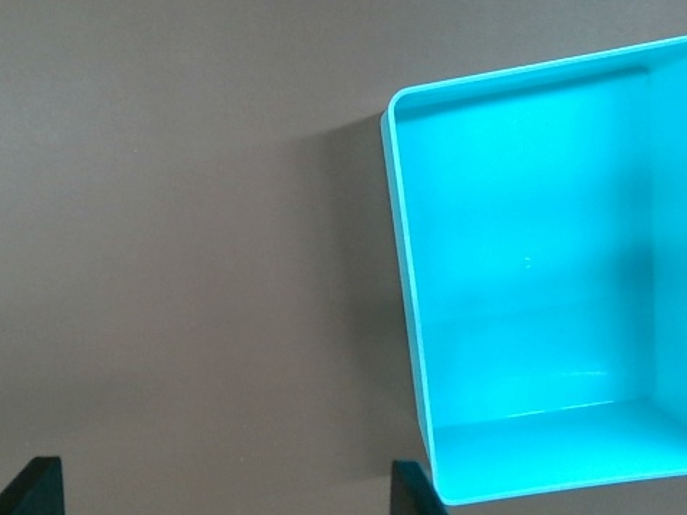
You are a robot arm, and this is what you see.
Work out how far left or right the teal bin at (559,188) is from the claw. For the teal bin at (559,188): 264 mm right.
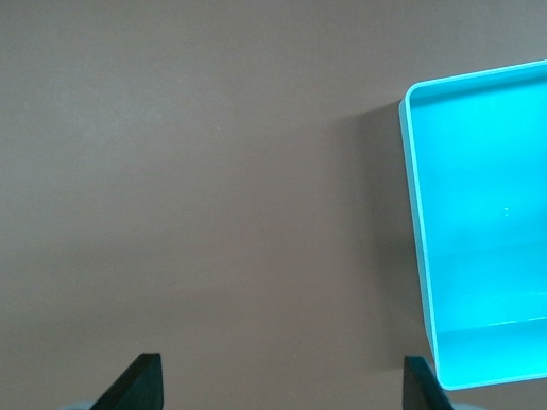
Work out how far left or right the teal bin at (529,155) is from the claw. For the teal bin at (529,155): 266 mm right.
